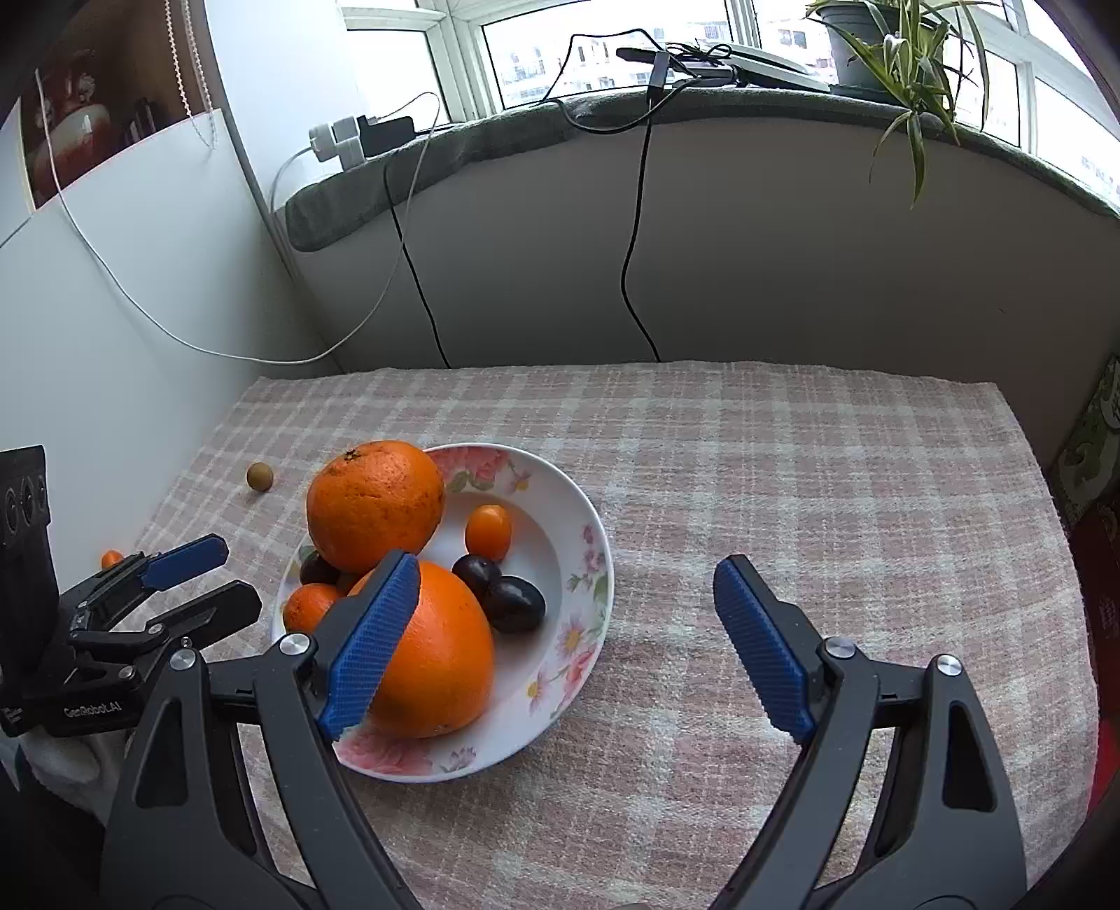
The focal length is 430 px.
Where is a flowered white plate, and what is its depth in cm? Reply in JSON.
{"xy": [561, 551], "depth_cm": 19.1}
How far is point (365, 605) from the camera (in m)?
0.085
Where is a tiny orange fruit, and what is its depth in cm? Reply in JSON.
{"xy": [488, 535], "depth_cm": 20.3}
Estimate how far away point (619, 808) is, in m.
0.120
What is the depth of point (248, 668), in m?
0.061
